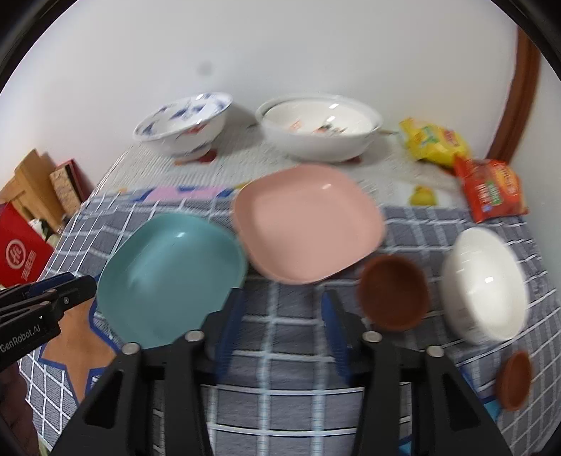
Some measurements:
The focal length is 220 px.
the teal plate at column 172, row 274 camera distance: 0.201 m
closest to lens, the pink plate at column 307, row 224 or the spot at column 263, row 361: the spot at column 263, row 361
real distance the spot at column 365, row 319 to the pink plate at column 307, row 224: 0.116 m
